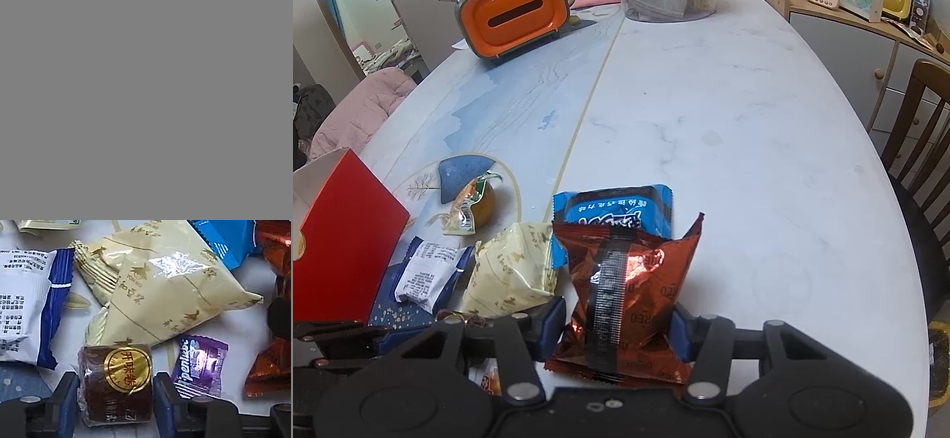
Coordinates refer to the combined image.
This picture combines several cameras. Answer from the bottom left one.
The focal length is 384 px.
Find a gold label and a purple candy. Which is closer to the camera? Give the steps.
Gold label: at (116, 386), depth ≈ 14.6 cm
Purple candy: at (198, 366), depth ≈ 17.7 cm
Depths: 14.6 < 17.7
Answer: gold label
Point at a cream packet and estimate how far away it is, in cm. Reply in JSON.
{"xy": [155, 277], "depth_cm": 16.8}
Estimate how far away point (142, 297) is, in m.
0.169
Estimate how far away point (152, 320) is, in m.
0.172
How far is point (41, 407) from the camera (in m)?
0.107
